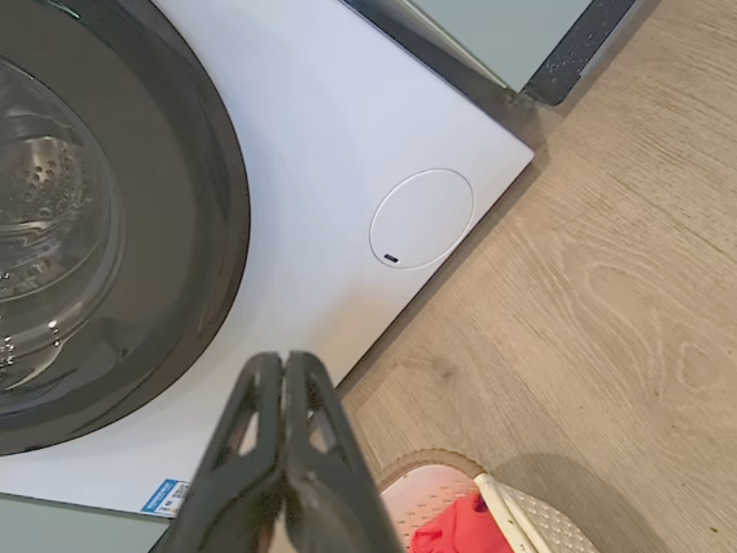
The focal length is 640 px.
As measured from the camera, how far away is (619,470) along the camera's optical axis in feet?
1.71

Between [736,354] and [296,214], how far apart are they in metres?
0.35

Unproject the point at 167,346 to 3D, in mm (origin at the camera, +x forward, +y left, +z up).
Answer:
(559, 183, -64)

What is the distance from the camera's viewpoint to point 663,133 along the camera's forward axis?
596 millimetres

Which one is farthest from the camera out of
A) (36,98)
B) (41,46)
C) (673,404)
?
(673,404)

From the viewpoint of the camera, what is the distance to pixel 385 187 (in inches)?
23.42

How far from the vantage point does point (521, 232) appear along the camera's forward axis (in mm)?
666

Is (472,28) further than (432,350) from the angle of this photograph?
No

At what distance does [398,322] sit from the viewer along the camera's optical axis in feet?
2.45

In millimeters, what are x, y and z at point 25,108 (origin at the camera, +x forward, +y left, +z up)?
(437, 254, 125)

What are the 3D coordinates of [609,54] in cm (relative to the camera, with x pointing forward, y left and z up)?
(66.7, -23.7, 22.2)

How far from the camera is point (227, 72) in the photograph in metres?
0.47

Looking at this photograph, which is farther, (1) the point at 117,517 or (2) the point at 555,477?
(1) the point at 117,517

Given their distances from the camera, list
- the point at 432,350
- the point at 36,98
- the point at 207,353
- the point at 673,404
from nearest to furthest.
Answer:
the point at 36,98 → the point at 673,404 → the point at 207,353 → the point at 432,350

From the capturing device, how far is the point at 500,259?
67.3 centimetres

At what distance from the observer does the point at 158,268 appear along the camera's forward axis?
51.9 cm

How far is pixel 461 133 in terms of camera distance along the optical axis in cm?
59.7

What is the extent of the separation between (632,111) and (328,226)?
0.30 metres

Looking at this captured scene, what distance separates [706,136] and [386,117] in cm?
26.6

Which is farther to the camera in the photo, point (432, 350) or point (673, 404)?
point (432, 350)

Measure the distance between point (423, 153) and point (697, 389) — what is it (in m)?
0.29

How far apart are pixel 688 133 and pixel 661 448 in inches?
10.48

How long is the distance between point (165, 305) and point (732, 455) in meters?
0.44
